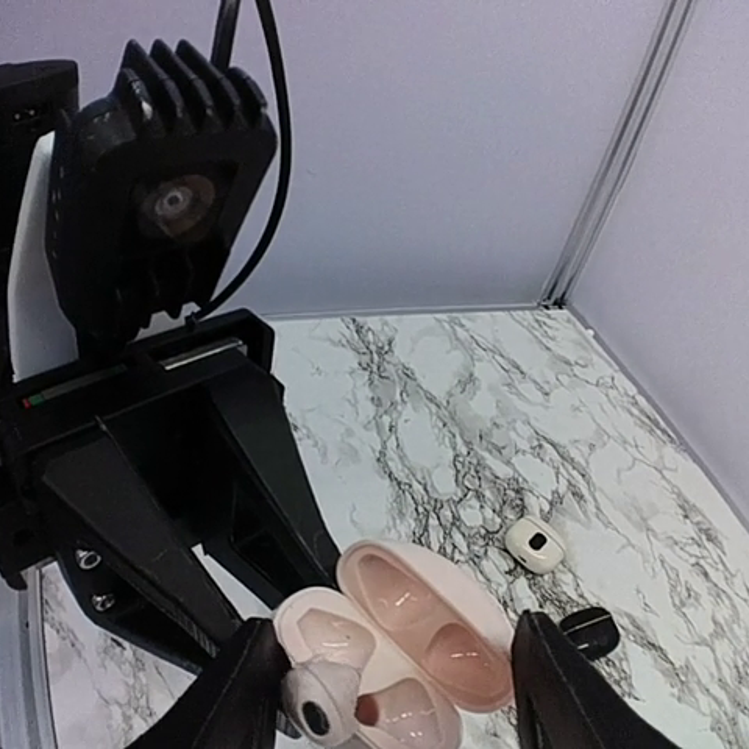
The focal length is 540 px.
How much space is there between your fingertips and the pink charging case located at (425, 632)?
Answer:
The fingertips are 0.9 centimeters from the pink charging case located at (425, 632).
